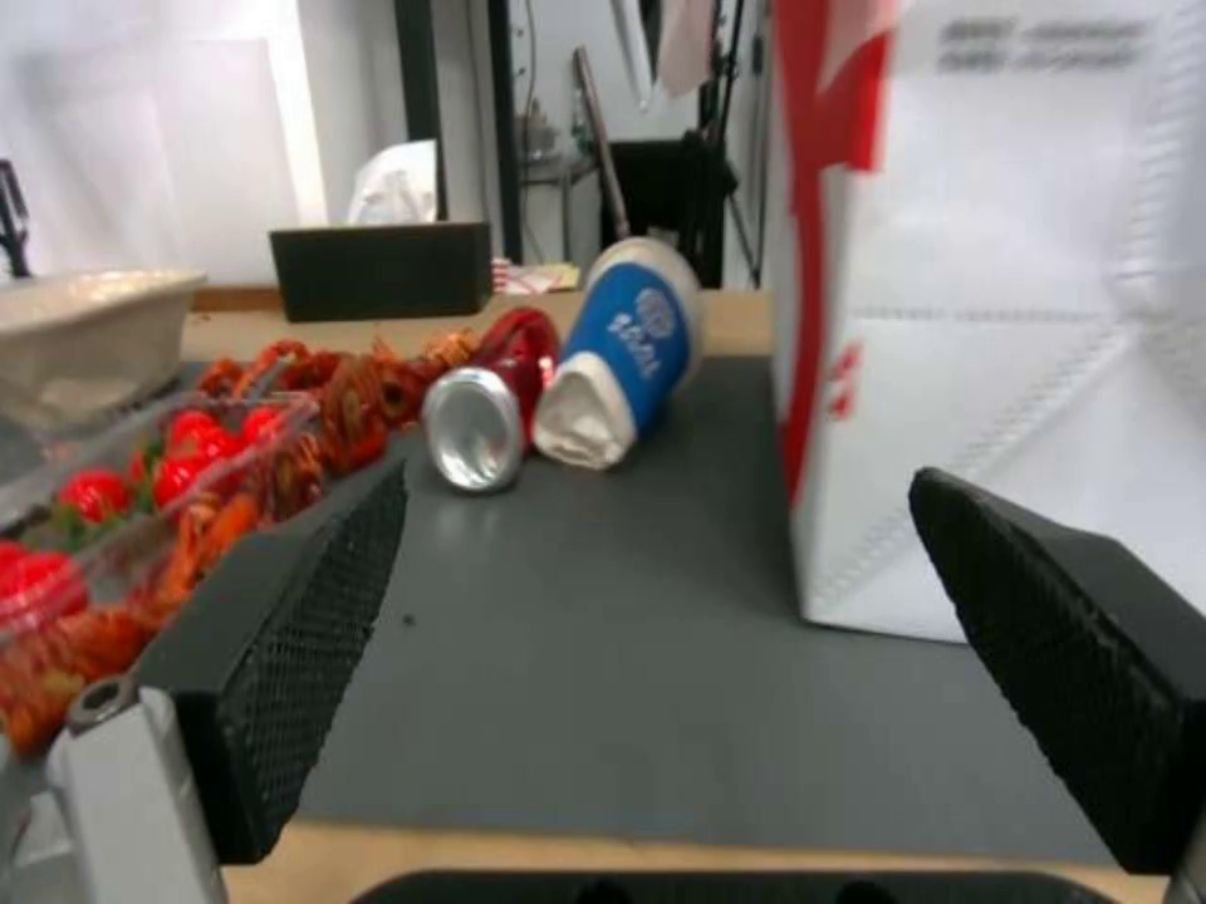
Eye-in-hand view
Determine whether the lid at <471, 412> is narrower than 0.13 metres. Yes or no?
Yes

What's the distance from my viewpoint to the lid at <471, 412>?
0.340 metres

